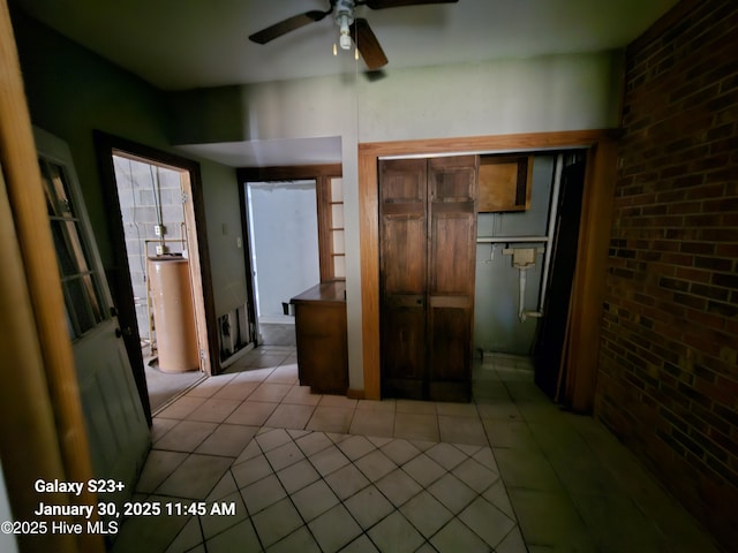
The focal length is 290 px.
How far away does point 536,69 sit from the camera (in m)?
1.95

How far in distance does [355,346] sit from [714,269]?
82.1 inches

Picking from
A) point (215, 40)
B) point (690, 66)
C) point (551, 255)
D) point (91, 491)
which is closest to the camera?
point (91, 491)

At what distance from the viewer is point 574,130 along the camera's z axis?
1.95 meters

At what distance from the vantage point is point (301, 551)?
1.29 m

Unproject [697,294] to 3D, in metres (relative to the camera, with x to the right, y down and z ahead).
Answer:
(1.60, 0.09, 1.41)

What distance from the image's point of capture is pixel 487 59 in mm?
1974

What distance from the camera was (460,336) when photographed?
2291mm

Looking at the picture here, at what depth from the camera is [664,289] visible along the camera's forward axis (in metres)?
1.59

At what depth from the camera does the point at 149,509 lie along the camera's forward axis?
4.90ft

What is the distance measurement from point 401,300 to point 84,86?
2.47 metres

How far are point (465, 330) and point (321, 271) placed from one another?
184 centimetres

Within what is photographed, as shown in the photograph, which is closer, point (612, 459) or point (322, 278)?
point (612, 459)

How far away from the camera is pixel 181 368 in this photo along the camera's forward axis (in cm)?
294

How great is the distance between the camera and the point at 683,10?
1.48 metres

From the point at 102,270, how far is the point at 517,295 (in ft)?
10.7

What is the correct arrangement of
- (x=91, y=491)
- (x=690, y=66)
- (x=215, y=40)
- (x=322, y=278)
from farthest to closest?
(x=322, y=278)
(x=215, y=40)
(x=690, y=66)
(x=91, y=491)

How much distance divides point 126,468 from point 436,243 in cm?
234

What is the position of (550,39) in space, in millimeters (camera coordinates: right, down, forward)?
(1118, -1459, 1777)

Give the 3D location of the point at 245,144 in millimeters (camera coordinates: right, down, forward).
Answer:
(-1036, -1104, 2414)

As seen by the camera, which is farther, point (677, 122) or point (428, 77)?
point (428, 77)

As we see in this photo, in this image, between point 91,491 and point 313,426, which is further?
point 313,426

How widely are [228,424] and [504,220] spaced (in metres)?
2.92
